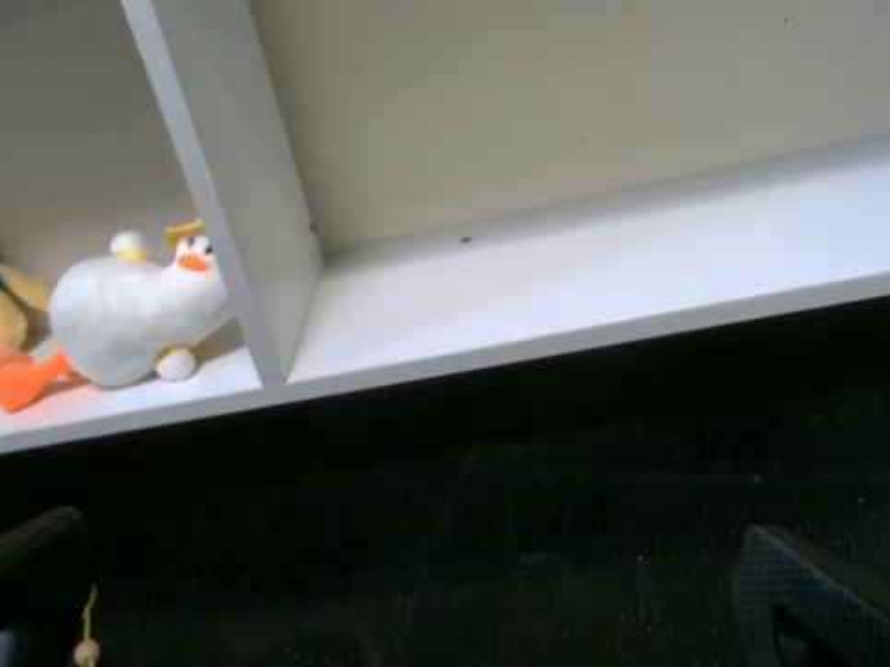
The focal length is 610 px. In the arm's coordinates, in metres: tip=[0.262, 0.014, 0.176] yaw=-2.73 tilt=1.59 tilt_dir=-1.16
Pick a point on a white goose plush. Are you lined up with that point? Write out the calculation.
White goose plush: at (138, 308)
Spot straight below the gripper: below the image
Gap right in the image ≈ -0.151 m
Gap up in the image ≈ 0.227 m
Image right, in the arm's axes = (cos(yaw), sin(yaw)) = (cos(-2.73), sin(-2.73)) = (-0.916, -0.400)
Image up, in the arm's axes = (-sin(yaw), cos(yaw)) = (0.400, -0.916)
Move = gap right * image right + gap up * image up = -0.151 * (-0.916, -0.400) + 0.227 * (0.400, -0.916) = (0.229, -0.148) m
Target = tip + move = (0.262, 0.014) + (0.229, -0.148) = (0.491, -0.134) m
Length of the move = sqrt(0.229^2 + (-0.148)^2) = 0.273 m
Lined up (within 0.02 m)? 0.273 >= 0.02, so no
